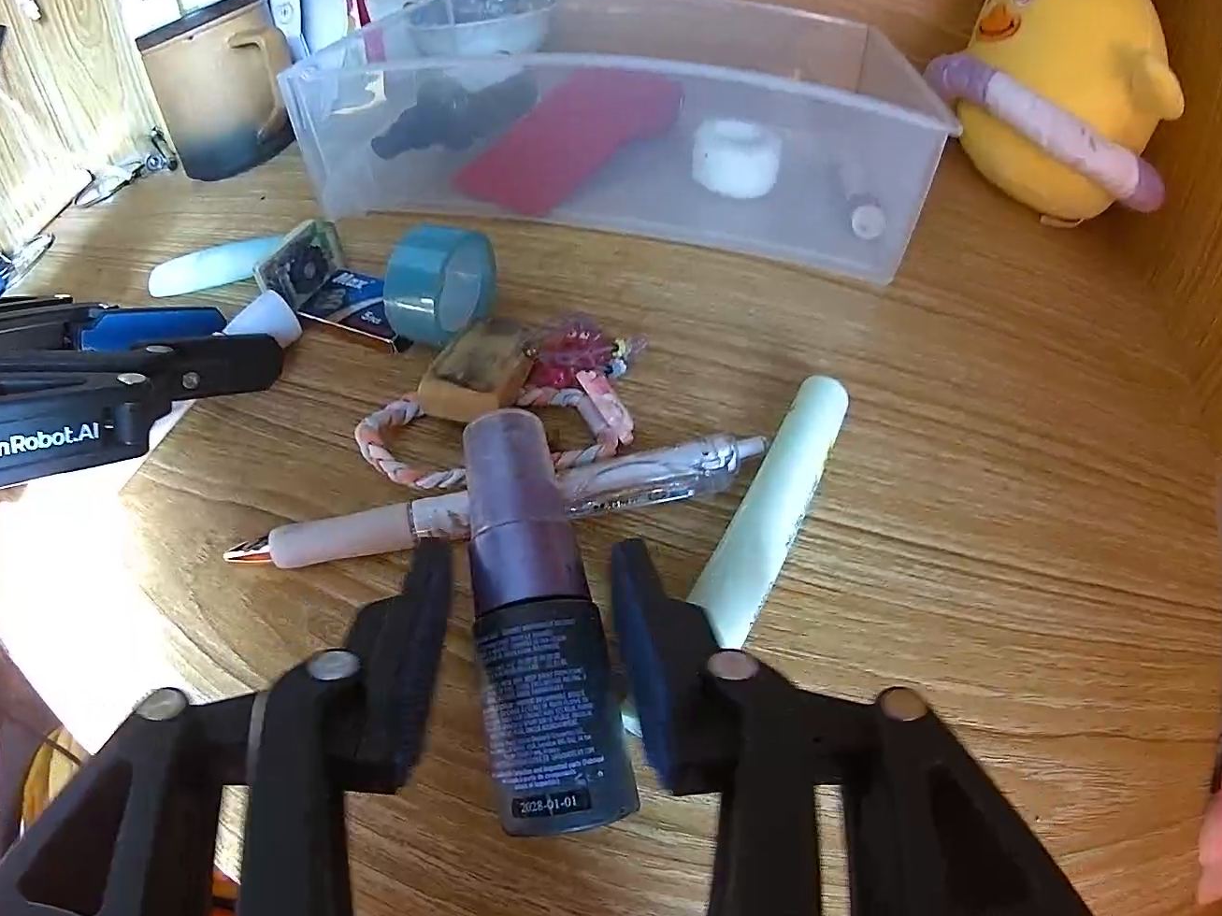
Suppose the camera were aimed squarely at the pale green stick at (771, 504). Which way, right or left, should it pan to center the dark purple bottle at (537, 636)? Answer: Left
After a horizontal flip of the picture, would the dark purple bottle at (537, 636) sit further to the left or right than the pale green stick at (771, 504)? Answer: Right
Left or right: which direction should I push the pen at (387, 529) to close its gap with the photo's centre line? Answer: Right
